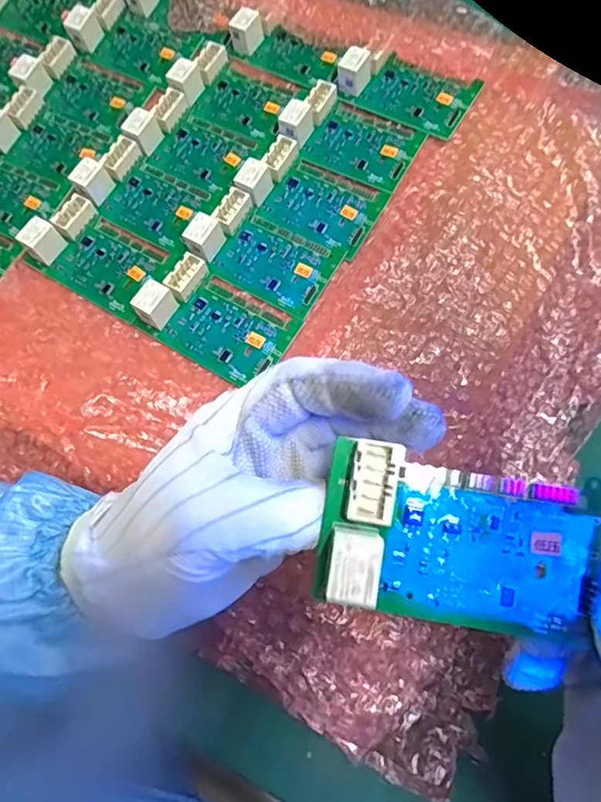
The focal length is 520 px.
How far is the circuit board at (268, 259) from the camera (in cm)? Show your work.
Endpoints: (226, 239), (323, 287)
Real size: about 7.3 cm
Apparent size = sqrt((323 - 226)^2 + (287 - 239)^2) = 108 px
Distance from the camera = focal length * real size / apparent size = 520 * 7.3 / 108 = 35.1 cm
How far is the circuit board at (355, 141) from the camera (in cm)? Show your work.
Endpoints: (315, 128), (408, 165)
Real size: about 7.3 cm
Apparent size = sqrt((408 - 315)^2 + (165 - 128)^2) = 100 px
Distance from the camera = focal length * real size / apparent size = 520 * 7.3 / 100 = 38.0 cm
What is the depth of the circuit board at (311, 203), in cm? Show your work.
Endpoints: (273, 186), (363, 241)
Real size: about 7.4 cm
Apparent size = sqrt((363 - 273)^2 + (241 - 186)^2) = 105 px
Distance from the camera = focal length * real size / apparent size = 520 * 7.4 / 105 = 36.6 cm
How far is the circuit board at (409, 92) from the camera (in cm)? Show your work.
Endpoints: (351, 101), (482, 83)
Real size: about 9.8 cm
Apparent size = sqrt((482 - 351)^2 + (101 - 83)^2) = 132 px
Distance from the camera = focal length * real size / apparent size = 520 * 9.8 / 132 = 38.6 cm
